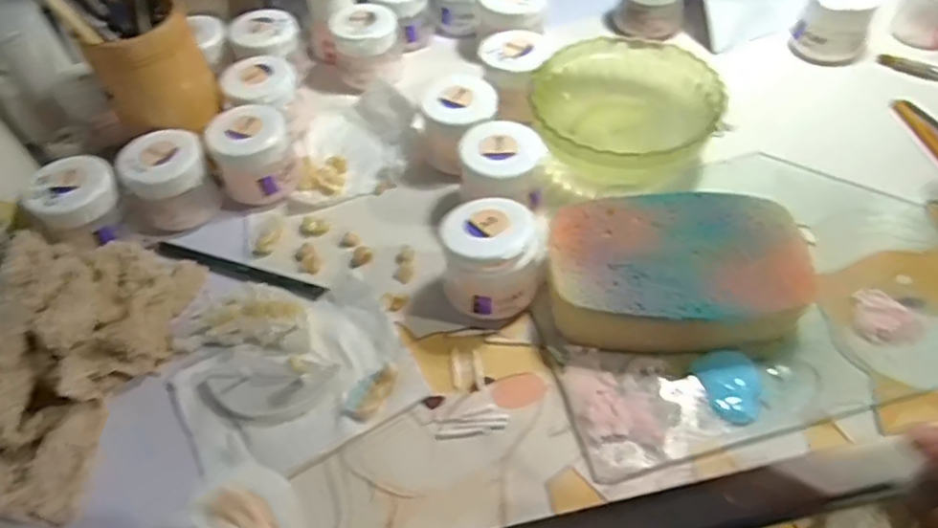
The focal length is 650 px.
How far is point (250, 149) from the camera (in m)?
0.41
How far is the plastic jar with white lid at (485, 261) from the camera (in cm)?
36.4
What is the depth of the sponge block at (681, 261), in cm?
36.1
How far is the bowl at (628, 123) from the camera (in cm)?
43.8
